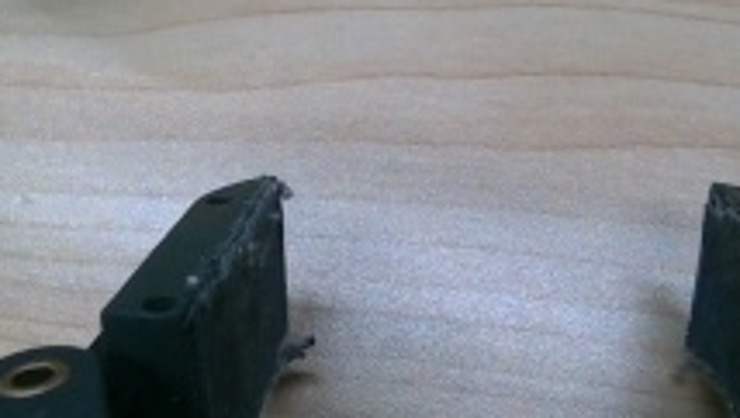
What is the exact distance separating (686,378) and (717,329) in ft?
0.066

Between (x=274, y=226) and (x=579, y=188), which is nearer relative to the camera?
(x=274, y=226)

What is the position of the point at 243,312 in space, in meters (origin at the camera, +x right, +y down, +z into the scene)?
(-0.013, 0.011, 0.078)

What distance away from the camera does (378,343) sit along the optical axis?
0.351ft

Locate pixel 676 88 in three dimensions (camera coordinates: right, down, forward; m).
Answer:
(0.053, -0.021, 0.125)

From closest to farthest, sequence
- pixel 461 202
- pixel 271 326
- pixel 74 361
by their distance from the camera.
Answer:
pixel 74 361 < pixel 271 326 < pixel 461 202

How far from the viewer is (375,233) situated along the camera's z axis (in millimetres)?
115

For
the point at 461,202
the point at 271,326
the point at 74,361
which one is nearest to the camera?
the point at 74,361

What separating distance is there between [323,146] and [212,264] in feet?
0.173

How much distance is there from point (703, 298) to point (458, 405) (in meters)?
0.035

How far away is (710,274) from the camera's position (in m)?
0.086

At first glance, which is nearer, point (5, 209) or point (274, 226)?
point (274, 226)

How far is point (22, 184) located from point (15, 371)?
0.065 meters

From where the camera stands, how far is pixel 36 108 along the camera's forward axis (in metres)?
0.130

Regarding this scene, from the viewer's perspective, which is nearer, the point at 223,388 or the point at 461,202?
the point at 223,388

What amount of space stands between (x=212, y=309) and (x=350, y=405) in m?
0.039

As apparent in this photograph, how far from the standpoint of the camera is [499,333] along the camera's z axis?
0.349ft

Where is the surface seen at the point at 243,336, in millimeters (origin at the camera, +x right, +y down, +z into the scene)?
(-13, 13, 78)

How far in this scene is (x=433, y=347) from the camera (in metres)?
0.106

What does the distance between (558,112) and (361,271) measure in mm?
43

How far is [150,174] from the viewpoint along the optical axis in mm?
123

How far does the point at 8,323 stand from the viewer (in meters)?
0.112

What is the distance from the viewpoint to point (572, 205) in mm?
115
